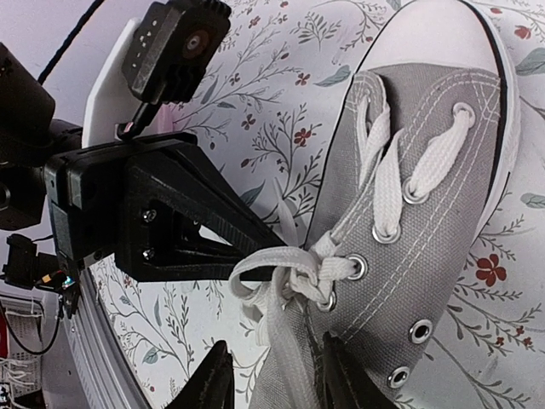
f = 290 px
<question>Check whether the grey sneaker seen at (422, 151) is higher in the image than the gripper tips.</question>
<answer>Yes.</answer>
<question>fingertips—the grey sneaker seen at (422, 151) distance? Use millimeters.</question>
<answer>The straight-line distance between the gripper tips and the grey sneaker seen at (422, 151) is 83 millimeters.</answer>
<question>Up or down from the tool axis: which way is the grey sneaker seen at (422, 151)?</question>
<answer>For pointing at the grey sneaker seen at (422, 151), the required vertical shift in gripper coordinates is up.</answer>
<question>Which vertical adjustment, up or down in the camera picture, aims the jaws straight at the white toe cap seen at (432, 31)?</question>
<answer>Judging by the wrist camera, the tool tip reaches alignment with the white toe cap seen at (432, 31) by moving up.</answer>
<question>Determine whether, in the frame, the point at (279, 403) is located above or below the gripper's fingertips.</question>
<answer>The point at (279, 403) appears below the gripper's fingertips in the frame.</answer>
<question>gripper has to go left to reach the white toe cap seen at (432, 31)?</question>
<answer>no</answer>
